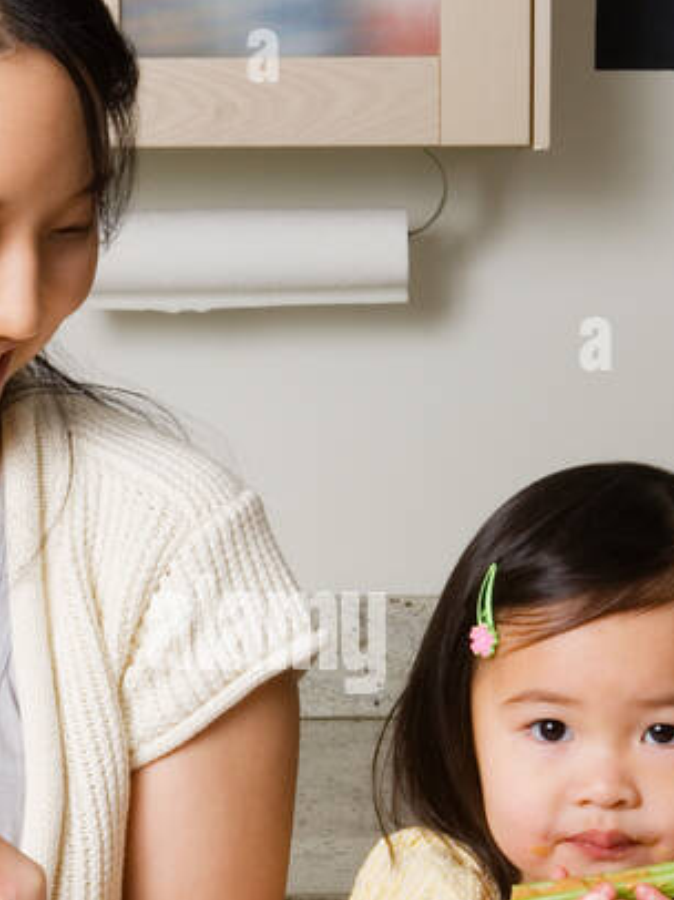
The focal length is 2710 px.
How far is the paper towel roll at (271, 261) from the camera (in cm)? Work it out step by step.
Edges: (98, 267), (409, 261)
True span: about 29.4 cm
Span in pixels = sqrt((409 - 98)^2 + (267 - 261)^2) = 311 px
Distance = focal length * true span / span in pixels = 2710 * 29.4 / 311 = 256.2 cm
